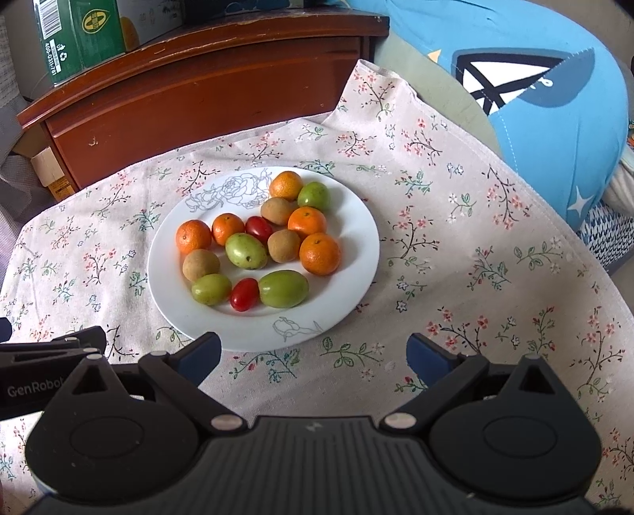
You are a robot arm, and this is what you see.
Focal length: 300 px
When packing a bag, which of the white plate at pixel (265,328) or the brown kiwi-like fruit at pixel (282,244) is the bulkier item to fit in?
The white plate.
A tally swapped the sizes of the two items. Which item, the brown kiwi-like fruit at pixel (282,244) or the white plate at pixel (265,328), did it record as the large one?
The brown kiwi-like fruit.
